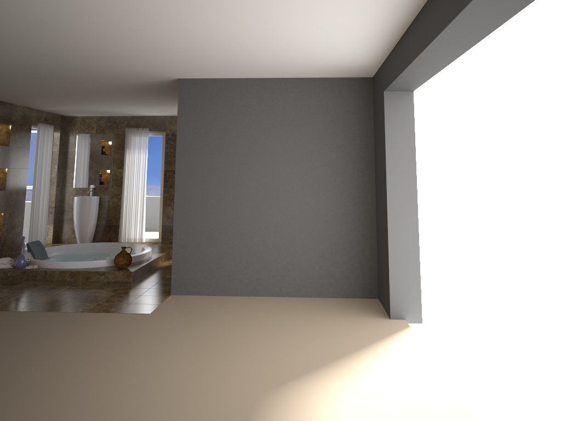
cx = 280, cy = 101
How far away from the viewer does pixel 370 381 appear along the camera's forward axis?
316 centimetres

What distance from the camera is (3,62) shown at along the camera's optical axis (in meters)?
4.95

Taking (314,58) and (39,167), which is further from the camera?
(39,167)

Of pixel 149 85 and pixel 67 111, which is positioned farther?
pixel 67 111

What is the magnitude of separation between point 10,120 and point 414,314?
686cm

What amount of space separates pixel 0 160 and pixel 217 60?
492cm

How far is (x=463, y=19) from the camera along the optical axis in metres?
2.56

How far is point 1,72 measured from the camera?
17.8 ft

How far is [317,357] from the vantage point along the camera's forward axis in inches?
141

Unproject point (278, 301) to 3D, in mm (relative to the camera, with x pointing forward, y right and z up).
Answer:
(5133, -27, -2163)

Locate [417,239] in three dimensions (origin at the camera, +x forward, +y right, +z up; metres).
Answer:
(4.60, 1.33, -1.34)

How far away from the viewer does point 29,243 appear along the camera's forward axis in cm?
703

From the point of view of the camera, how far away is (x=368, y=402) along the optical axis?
288cm

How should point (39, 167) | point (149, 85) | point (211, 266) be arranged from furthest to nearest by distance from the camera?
1. point (39, 167)
2. point (149, 85)
3. point (211, 266)

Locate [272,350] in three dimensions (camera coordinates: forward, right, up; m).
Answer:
(3.71, -0.07, -1.95)

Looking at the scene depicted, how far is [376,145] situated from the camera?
537 cm

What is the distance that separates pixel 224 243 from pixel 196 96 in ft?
5.70

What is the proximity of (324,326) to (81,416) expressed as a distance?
221 cm

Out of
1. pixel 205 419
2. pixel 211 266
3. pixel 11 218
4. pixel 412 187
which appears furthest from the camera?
pixel 11 218

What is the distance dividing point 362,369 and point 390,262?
1.36 m

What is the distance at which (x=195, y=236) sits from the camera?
545 cm

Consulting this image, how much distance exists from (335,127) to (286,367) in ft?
9.00

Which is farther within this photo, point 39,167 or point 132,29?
point 39,167
